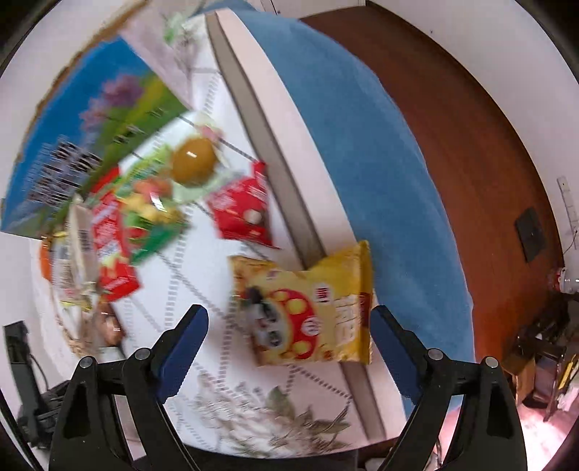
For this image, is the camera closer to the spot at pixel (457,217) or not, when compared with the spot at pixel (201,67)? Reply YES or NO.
NO.
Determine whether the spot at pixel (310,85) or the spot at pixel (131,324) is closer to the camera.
The spot at pixel (310,85).
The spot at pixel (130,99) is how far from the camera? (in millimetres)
115 mm.
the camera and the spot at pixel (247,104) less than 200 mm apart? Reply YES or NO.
YES.
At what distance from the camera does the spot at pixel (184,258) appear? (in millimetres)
154 mm.
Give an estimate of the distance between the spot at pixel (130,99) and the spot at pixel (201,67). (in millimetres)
77 mm.
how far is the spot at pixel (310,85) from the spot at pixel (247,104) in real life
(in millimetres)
50 mm.
